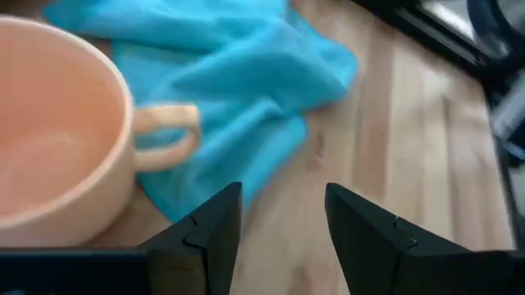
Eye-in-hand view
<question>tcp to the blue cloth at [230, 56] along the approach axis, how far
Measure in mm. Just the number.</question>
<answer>138</answer>
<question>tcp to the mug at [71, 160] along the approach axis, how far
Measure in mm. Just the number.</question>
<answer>58</answer>
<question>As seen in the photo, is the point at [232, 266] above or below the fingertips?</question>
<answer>below</answer>
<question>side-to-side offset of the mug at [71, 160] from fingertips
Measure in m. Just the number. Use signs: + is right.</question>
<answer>-0.133</answer>
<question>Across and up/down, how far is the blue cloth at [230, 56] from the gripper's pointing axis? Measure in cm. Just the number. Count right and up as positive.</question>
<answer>[-3.8, 5.4]</answer>
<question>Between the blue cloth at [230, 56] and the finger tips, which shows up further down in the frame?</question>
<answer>the finger tips</answer>
